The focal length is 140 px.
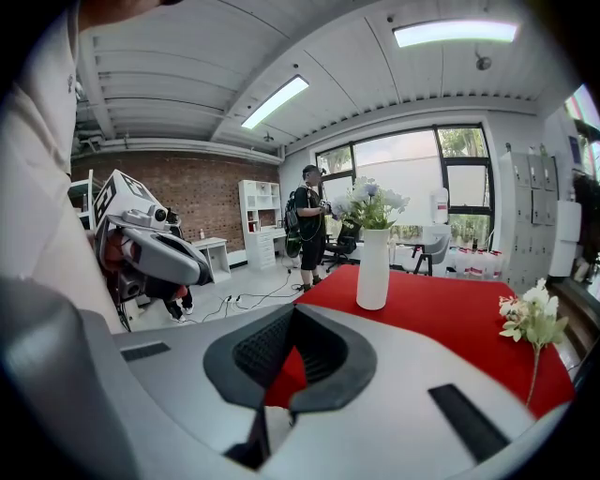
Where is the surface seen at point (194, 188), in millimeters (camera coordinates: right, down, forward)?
(-2040, -944, 2389)

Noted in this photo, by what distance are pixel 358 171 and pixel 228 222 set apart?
308.1 centimetres

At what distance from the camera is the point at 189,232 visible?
240.0cm

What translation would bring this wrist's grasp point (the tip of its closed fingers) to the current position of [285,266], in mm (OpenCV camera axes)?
(-247, 599, 2896)

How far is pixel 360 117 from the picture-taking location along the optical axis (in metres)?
2.100

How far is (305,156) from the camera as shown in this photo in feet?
10.748

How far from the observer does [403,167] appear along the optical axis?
2.175 metres

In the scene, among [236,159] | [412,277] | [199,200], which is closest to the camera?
[412,277]

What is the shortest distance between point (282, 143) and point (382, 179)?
8.397ft

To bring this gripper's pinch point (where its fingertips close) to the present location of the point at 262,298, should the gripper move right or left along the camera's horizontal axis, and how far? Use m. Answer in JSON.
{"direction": "left", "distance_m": 0.487}

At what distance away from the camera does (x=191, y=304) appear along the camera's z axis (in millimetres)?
1508

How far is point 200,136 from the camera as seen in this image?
88.77 inches

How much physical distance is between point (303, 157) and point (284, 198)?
123.6cm

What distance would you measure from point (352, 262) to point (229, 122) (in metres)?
3.667

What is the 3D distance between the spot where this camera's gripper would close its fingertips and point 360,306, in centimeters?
37.9

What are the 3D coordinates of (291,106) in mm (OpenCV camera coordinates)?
(-103, -2186, 1893)

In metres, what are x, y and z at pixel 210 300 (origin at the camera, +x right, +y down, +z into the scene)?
(-1.266, 0.937, 1.785)

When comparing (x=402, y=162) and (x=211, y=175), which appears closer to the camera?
(x=402, y=162)

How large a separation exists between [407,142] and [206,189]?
409.1cm

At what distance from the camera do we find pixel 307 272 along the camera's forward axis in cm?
176.0

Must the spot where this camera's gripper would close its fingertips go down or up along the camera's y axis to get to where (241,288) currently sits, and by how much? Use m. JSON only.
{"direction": "down", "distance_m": 0.799}

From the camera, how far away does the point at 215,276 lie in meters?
2.411

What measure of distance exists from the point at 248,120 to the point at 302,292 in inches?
105.02

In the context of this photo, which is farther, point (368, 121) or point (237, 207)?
point (237, 207)

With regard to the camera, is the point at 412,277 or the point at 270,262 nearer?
the point at 412,277

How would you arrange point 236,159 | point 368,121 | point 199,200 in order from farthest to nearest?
point 236,159
point 199,200
point 368,121

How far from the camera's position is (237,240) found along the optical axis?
10.444 ft
